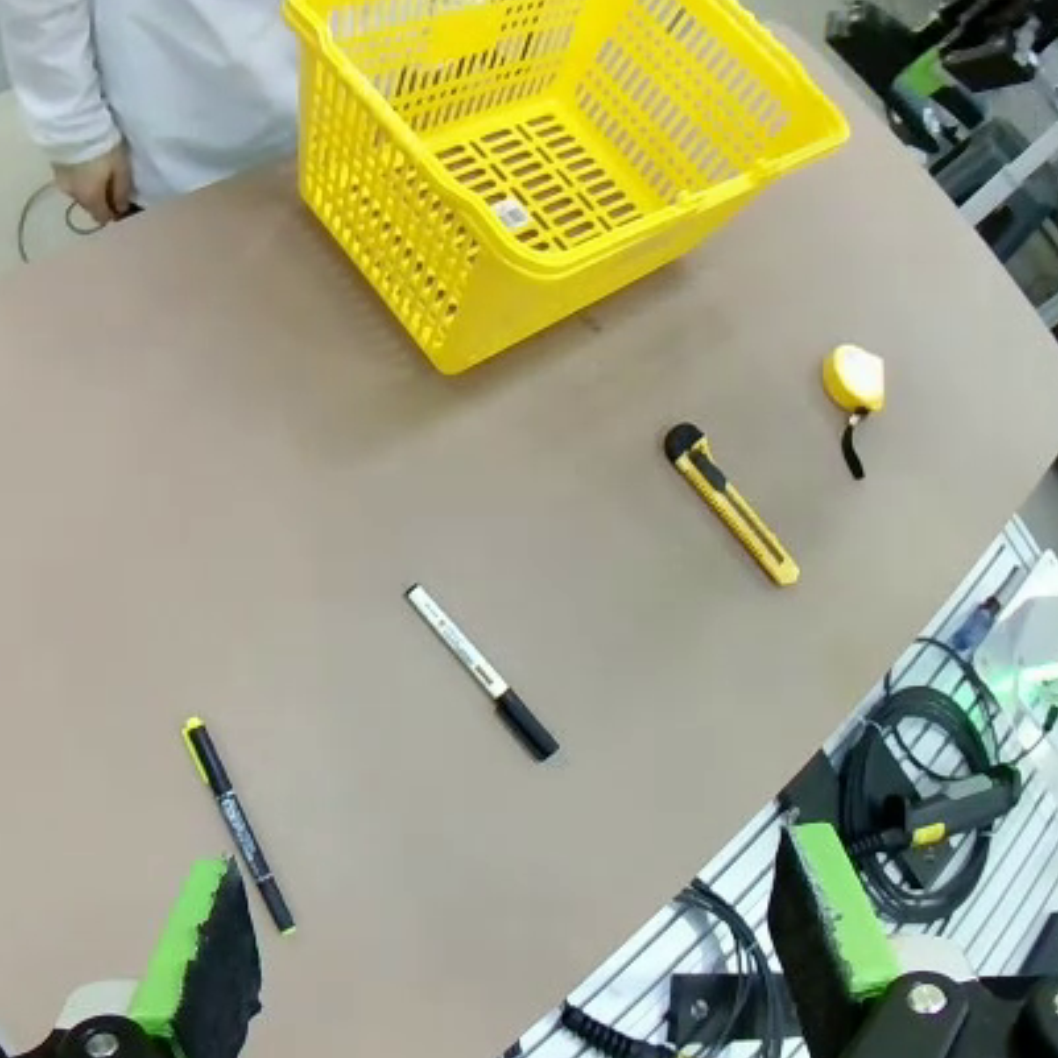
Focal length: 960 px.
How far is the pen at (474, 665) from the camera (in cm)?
60.1
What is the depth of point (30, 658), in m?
0.520
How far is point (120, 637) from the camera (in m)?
0.540
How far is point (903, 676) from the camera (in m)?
0.884
